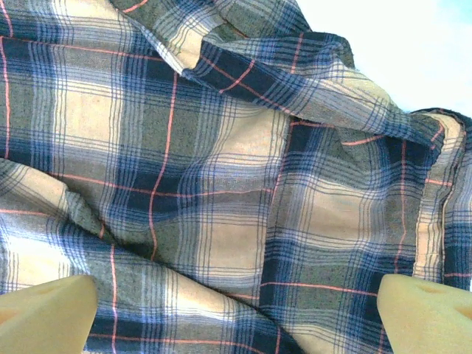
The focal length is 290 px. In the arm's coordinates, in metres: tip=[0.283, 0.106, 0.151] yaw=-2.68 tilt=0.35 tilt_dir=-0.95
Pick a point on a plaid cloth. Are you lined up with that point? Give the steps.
Plaid cloth: at (205, 160)
Spot straight below the gripper: (246, 205)
Offset right in the image ≈ -0.033 m
Offset up in the image ≈ 0.037 m
Image right, in the arm's axes = (cos(yaw), sin(yaw)) = (cos(-2.68), sin(-2.68)) = (-0.895, -0.445)
Image up, in the arm's axes = (-sin(yaw), cos(yaw)) = (0.445, -0.895)
Move = offset right × image right + offset up × image up = -0.033 × (-0.895, -0.445) + 0.037 × (0.445, -0.895) = (0.046, -0.018) m
Goal = tip + move = (0.283, 0.106) + (0.046, -0.018) = (0.329, 0.088) m
Distance to move = √(0.046² + (-0.018)²) = 0.049 m
Lined up (within 0.02 m)? 0.049 ≥ 0.02, so no
